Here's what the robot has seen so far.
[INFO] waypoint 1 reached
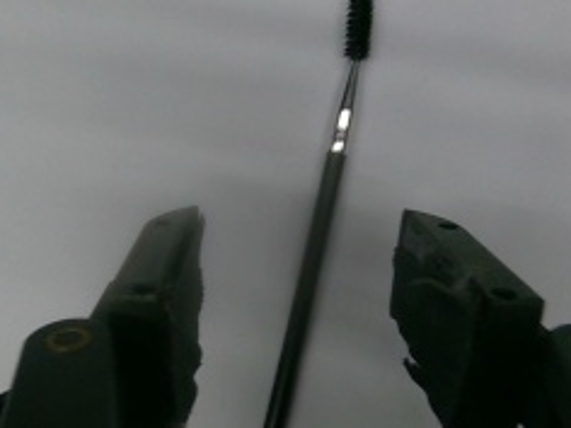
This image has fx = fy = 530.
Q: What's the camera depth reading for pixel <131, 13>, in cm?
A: 17.0
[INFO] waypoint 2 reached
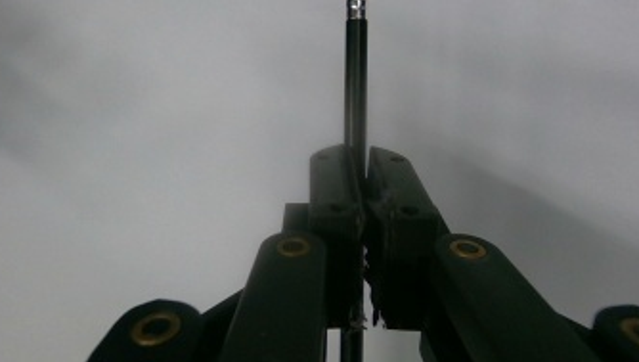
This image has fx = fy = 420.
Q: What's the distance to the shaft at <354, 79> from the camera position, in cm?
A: 9.0
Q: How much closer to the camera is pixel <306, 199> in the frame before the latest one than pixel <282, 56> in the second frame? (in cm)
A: 4.7
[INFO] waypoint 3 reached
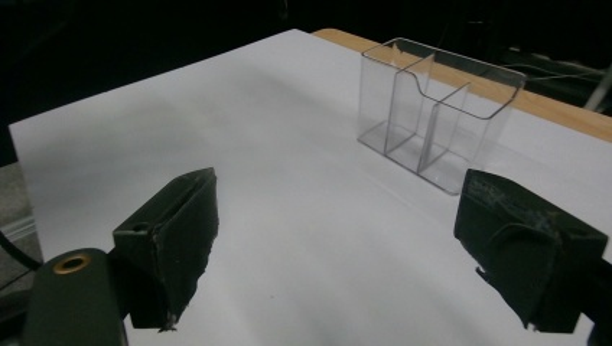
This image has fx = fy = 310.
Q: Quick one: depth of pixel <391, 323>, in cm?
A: 21.2
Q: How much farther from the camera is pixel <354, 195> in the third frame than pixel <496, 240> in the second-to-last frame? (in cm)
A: 14.6
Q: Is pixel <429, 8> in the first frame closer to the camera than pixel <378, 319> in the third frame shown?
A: yes
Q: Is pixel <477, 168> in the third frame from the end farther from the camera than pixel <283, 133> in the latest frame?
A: no
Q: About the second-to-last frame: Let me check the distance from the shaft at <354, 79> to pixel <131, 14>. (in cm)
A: 20.9
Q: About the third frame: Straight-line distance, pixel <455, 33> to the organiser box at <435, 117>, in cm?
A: 142.0
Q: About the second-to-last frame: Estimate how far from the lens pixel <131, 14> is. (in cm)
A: 24.2
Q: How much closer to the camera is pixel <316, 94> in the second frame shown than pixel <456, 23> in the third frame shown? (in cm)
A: 119.3
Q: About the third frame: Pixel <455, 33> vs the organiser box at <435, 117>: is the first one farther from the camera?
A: yes
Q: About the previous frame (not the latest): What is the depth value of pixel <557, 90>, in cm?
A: 16.2
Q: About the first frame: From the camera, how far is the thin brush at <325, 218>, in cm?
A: 15.4
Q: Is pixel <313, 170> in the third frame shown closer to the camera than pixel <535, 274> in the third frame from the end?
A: no
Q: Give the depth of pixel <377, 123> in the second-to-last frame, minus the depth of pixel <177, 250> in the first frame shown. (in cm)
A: 9.0
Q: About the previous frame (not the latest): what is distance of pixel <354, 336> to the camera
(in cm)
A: 8.8
